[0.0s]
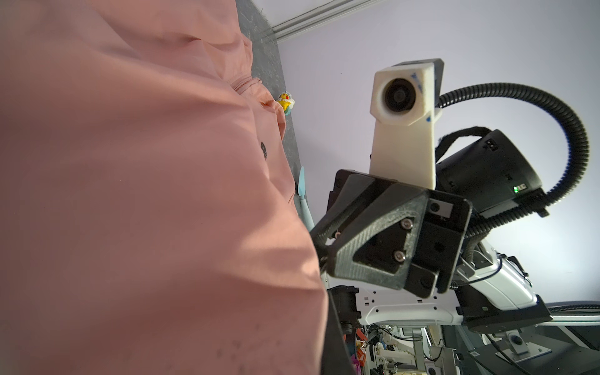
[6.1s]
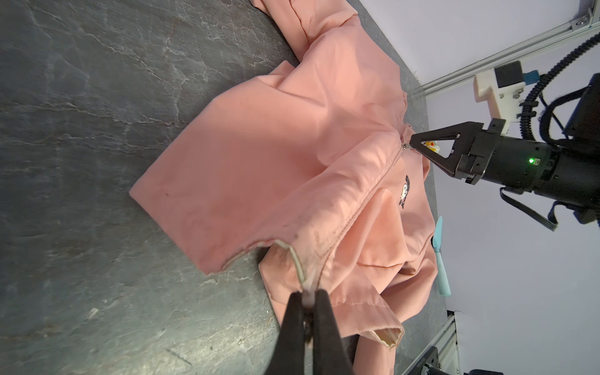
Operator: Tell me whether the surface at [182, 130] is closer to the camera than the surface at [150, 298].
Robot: no
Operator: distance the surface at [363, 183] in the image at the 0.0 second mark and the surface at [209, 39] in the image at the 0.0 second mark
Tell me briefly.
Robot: approx 25.6 cm
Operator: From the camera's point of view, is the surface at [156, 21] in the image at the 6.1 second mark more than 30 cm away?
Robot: no
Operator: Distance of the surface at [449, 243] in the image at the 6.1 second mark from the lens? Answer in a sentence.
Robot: The camera is 68.0 cm from the surface at [449, 243] in the image at the 6.1 second mark.
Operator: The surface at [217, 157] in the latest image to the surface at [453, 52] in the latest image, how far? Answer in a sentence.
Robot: The distance is about 78.8 cm.
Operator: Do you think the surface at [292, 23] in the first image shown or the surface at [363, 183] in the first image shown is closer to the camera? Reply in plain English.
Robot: The surface at [363, 183] in the first image shown, I think.
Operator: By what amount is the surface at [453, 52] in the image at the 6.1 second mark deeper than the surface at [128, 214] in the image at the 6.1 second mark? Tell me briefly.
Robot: 49.5 cm, approximately.
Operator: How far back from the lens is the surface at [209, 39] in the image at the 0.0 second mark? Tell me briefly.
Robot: Depth: 26.2 cm.
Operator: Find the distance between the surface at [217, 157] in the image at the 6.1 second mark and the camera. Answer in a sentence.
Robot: Its depth is about 18.6 cm.
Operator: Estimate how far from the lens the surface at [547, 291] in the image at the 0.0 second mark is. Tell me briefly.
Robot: Depth: 66.3 cm.
